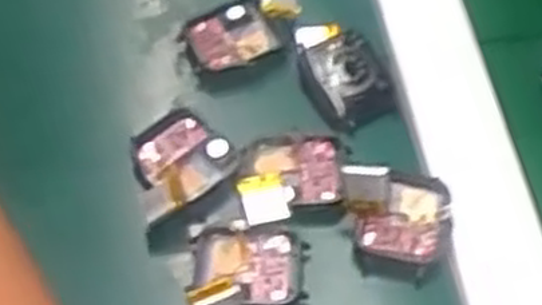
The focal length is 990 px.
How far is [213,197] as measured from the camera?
41.8 cm

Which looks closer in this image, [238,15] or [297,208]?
[297,208]

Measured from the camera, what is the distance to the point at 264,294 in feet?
1.297

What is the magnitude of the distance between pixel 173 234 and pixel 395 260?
0.093 m

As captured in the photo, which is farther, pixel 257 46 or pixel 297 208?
pixel 257 46

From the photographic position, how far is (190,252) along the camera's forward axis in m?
0.416

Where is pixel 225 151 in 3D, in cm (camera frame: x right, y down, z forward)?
(-2.0, 0.0, 43.0)

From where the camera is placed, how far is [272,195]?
407mm

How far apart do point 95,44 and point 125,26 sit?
17 mm

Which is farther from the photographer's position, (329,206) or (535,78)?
(535,78)

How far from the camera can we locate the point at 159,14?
1.588 ft

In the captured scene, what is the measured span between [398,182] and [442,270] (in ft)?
0.142

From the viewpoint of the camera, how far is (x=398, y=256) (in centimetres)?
40.5

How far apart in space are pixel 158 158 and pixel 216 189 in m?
0.031

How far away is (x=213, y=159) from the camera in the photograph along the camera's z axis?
0.431 metres

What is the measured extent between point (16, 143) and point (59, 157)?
2.4 cm

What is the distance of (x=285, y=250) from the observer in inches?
15.94

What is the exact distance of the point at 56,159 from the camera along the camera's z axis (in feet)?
1.482

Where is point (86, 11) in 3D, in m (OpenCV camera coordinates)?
(-0.093, -0.071, 0.503)

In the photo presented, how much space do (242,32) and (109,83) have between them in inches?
2.67

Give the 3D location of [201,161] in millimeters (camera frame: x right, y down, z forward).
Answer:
(-30, 4, 432)
